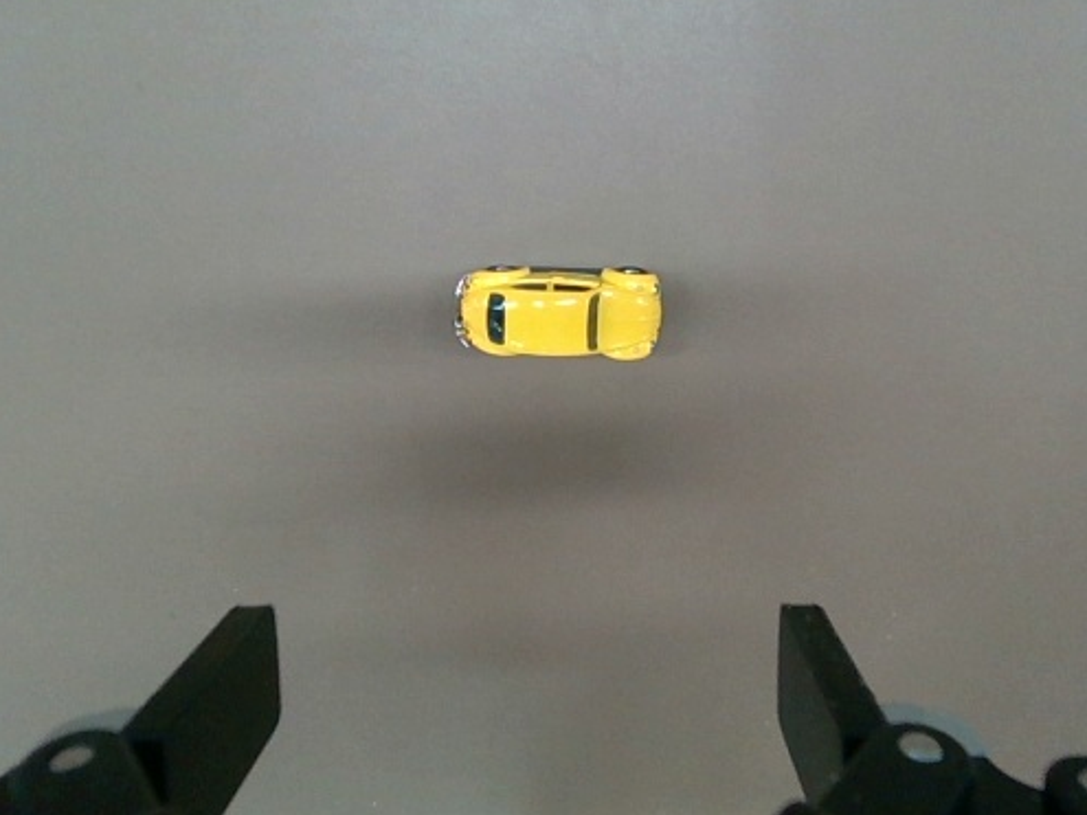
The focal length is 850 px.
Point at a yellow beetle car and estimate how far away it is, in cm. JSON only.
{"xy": [556, 313], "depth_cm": 43.2}
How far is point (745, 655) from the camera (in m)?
0.518
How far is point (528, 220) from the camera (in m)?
0.457
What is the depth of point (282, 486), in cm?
48.1
